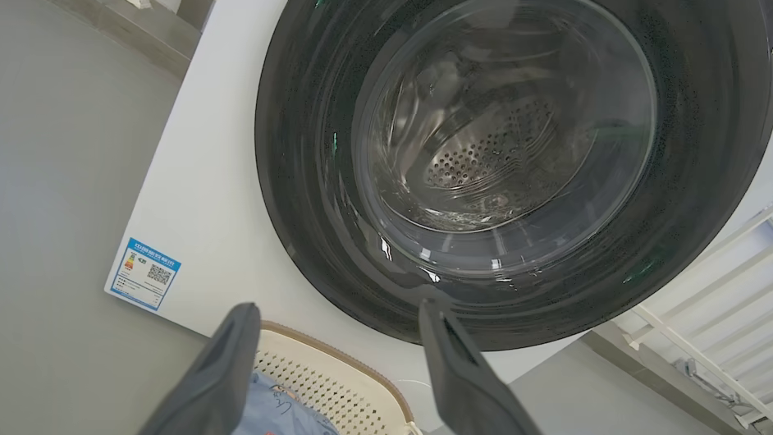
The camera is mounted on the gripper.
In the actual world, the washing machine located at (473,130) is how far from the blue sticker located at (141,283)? 0.450 m
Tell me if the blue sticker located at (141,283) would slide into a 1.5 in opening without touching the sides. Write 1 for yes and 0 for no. 0
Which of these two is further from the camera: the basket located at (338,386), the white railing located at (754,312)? the white railing
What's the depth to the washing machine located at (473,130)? 0.438 m
